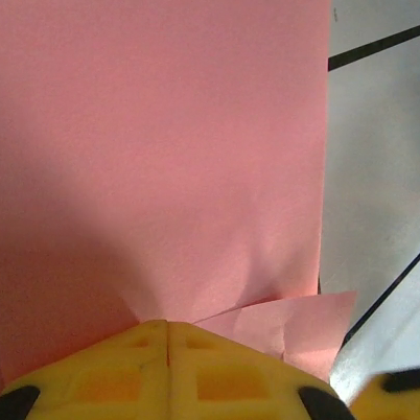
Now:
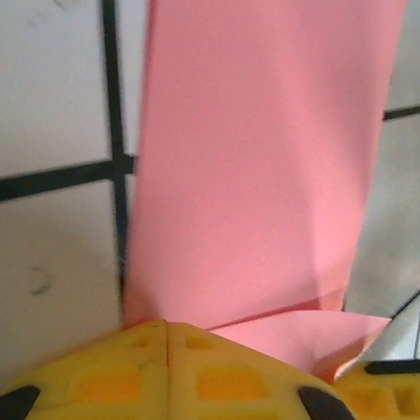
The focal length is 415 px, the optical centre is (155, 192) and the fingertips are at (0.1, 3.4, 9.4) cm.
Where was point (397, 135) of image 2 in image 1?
[361, 80]
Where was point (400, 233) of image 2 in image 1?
[388, 191]
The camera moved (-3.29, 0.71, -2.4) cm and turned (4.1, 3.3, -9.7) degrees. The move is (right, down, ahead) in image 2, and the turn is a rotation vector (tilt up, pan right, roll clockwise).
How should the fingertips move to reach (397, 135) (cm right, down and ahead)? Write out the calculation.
Match in image 1: (361, 80)
Lens distortion: small
Corrected for the turn = (361, 80) rotated by (-4.1, -3.3, 9.7) degrees = (342, 146)
Shift in x = 342 − 397 = -55 px
Pixels from centre = 342 − 155 = 187 px
Depth = (focal length × move right − pixels from centre × move ahead) ÷ shift = (415 × (-3.29) − 187 × (-2.4)) ÷ (-55) = (-1365.35 − (-448.8)) ÷ (-55) = -916.55 ÷ (-55) = 16.7 cm
Right of the camera = (x − centre x) × depth ÷ focal length = (397 − 155) × 16.7 ÷ 415 = 9.7 cm
Down from the camera = (y − centre y) × depth ÷ focal length = (135 − 192) × 16.7 ÷ 415 = -2.3 cm
Offset = (right, down, depth) − fingertips = (9.7, -2.3, 16.7) − (0.1, 3.4, 9.4) = (9.6, -5.7, 7.3) cm
Is that point where the fingertips would close? no
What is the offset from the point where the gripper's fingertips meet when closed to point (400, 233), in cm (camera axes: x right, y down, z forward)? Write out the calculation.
Match in image 1: (388, 191)
Lens distortion: small
Corrected for the turn = (388, 191) rotated by (-4.1, -3.3, 9.7) degrees = (353, 257)
Shift in x = 353 − 400 = -47 px
Pixels from centre = 353 − 155 = 198 px
Depth = (focal length × move right − pixels from centre × move ahead) ÷ shift = (415 × (-3.29) − 198 × (-2.4)) ÷ (-47) = (-1365.35 − (-475.2)) ÷ (-47) = -890.15 ÷ (-47) = 18.9 cm
Right of the camera = (x − centre x) × depth ÷ focal length = (400 − 155) × 18.9 ÷ 415 = 11.2 cm
Down from the camera = (y − centre y) × depth ÷ focal length = (233 − 192) × 18.9 ÷ 415 = 1.9 cm
Offset = (right, down, depth) − fingertips = (11.2, 1.9, 18.9) − (0.1, 3.4, 9.4) = (11.1, -1.5, 9.5) cm
Is that point where the fingertips would close? no
